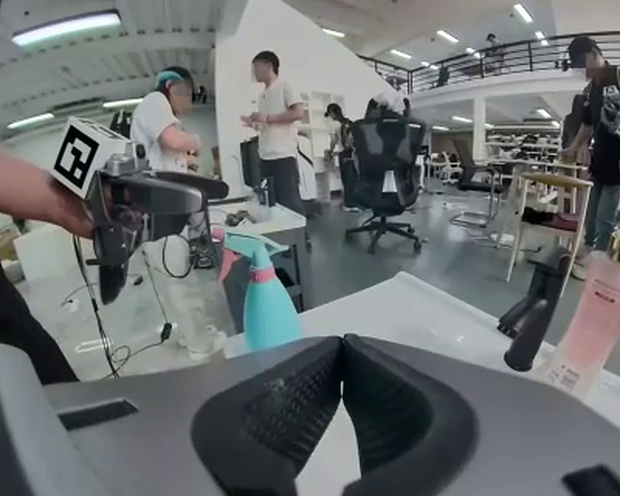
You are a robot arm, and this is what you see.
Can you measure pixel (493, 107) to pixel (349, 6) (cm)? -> 557.9 centimeters.
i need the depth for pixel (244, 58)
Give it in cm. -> 248.4 centimeters.
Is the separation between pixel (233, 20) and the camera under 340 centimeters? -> Yes.
